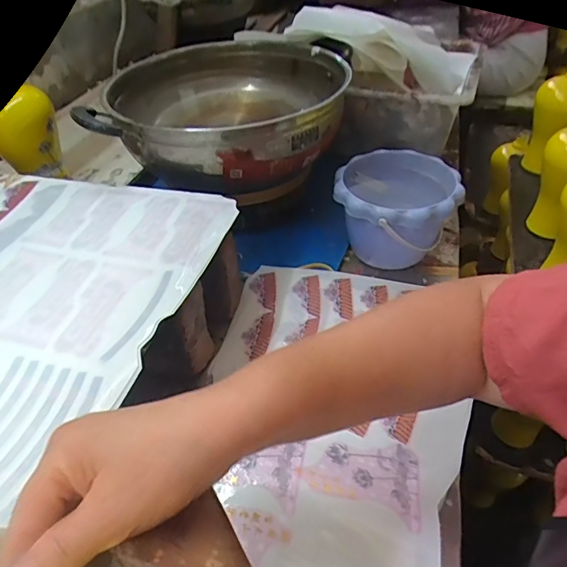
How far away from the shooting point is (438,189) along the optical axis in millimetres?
605

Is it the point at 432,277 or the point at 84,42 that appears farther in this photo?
the point at 84,42

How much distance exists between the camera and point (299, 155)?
0.56 m

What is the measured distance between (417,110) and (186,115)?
1.182 ft

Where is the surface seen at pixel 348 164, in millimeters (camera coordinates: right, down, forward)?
(85, -156, 600)

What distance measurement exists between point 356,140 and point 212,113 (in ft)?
0.89

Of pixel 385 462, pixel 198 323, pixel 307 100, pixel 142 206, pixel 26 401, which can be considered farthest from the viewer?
pixel 307 100

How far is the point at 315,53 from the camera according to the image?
2.202 ft

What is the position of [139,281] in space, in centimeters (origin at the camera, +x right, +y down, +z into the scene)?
(-13.5, -0.2, 42.8)

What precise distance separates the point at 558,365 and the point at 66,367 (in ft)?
1.14

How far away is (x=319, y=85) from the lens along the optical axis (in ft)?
2.27

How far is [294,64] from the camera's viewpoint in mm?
715

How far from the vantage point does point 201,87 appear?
0.92m

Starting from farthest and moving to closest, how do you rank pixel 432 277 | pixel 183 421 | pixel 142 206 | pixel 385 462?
1. pixel 432 277
2. pixel 142 206
3. pixel 385 462
4. pixel 183 421

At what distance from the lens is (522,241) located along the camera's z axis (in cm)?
74.4

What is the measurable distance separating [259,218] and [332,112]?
175 mm

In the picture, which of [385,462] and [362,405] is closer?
[362,405]

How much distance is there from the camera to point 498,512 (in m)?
0.87

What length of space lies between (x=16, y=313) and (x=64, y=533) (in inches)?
10.35

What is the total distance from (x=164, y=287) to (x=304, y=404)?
21.8cm

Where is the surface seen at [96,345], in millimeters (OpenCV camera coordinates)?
(-156, 51, 381)

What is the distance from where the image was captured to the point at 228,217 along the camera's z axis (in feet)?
1.62

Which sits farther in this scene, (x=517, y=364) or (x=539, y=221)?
(x=539, y=221)
